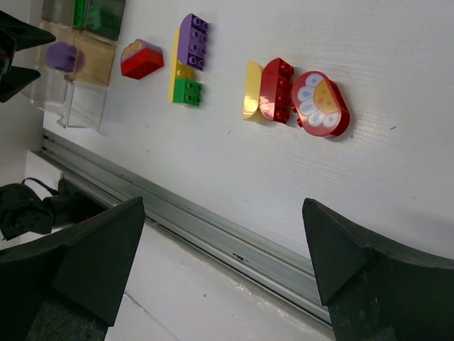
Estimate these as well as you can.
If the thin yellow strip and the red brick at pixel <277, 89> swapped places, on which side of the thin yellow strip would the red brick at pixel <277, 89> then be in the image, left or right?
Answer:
left
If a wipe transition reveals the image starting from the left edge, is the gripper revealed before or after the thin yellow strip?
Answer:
after
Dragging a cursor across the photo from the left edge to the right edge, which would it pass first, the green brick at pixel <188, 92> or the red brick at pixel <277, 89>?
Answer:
the green brick
